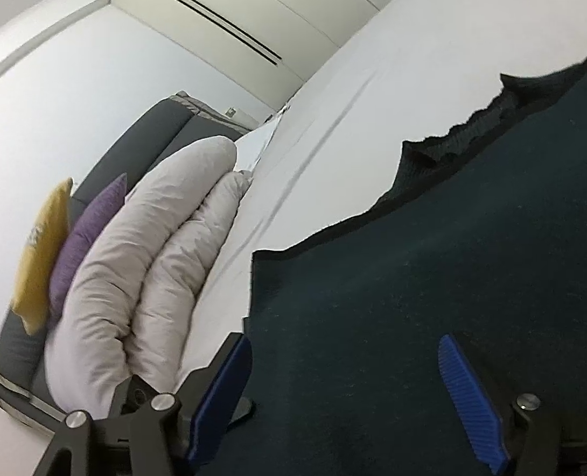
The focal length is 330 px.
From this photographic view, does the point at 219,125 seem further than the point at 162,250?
Yes

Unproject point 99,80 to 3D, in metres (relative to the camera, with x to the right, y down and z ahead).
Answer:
(-1.460, -1.132, 1.921)

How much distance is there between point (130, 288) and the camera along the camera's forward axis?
0.688m

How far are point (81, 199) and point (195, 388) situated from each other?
171.1cm

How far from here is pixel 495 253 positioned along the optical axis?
0.116m

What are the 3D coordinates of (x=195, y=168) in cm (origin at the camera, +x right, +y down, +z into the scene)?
(-28.3, -19.8, 90.7)

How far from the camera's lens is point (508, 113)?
153mm

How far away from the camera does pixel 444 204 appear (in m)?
0.168

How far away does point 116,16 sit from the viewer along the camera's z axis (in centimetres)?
216.1

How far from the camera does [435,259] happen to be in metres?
0.145

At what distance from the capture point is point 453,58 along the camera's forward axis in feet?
0.888

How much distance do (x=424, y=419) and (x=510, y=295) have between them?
5.8 centimetres

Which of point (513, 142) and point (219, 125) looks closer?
point (513, 142)

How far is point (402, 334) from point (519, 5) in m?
0.322

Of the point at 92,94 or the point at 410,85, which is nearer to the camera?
the point at 410,85

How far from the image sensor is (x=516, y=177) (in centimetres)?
12.7

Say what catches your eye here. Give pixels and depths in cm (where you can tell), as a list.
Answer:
- dark knitted garment (531, 279): 9.6 cm
- white bed (397, 54)

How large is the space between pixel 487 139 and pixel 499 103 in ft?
0.107
